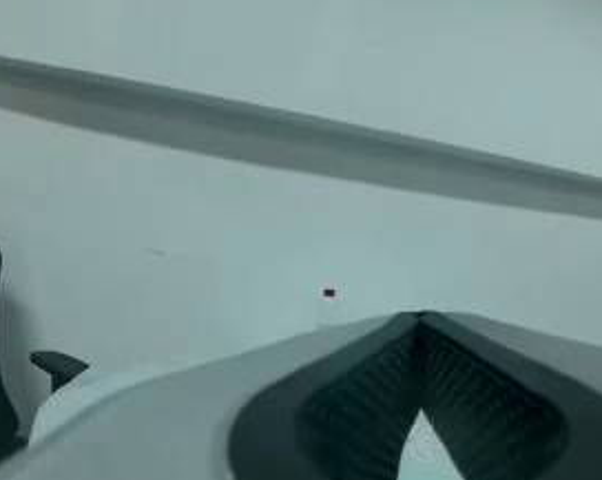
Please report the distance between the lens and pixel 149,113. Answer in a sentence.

The distance from the camera to pixel 149,113 is 46.6 inches.

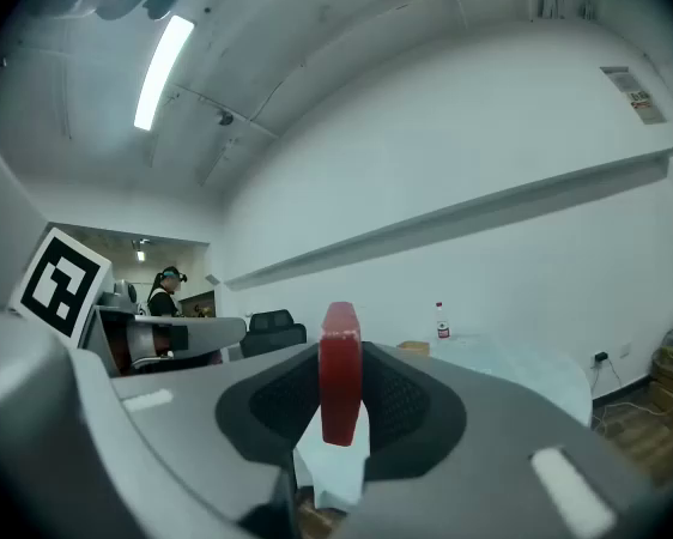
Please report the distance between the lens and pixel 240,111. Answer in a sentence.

The distance from the camera to pixel 240,111 is 59.0 inches.

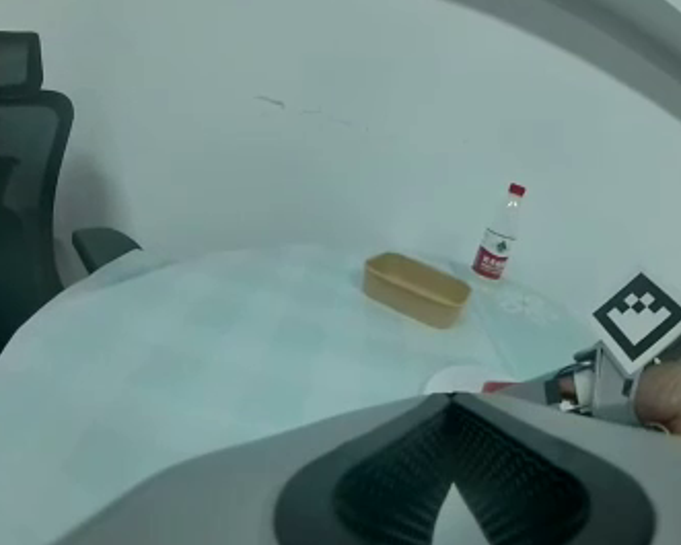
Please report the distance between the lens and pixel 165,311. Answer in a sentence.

The distance from the camera to pixel 165,311 is 13.5 inches.

